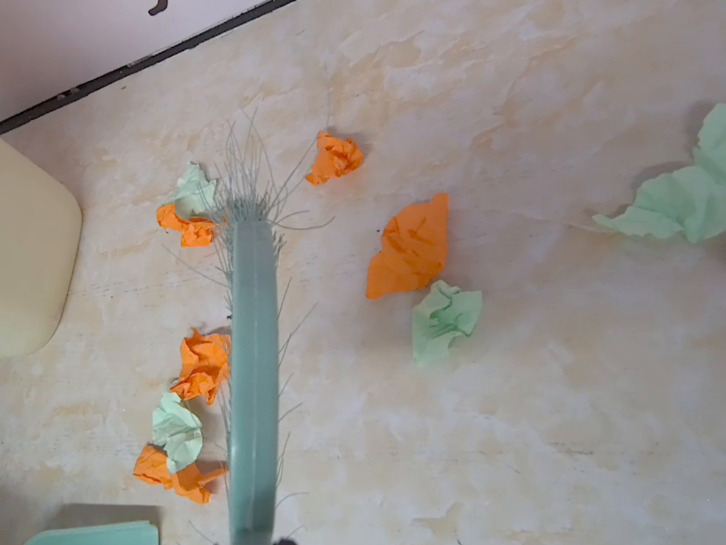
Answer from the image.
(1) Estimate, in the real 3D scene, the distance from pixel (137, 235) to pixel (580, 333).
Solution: 365 mm
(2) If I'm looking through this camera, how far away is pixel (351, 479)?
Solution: 309 mm
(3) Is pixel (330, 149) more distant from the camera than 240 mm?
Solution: yes
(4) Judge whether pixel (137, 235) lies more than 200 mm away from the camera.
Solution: yes
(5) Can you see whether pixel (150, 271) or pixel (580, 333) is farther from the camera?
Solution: pixel (150, 271)
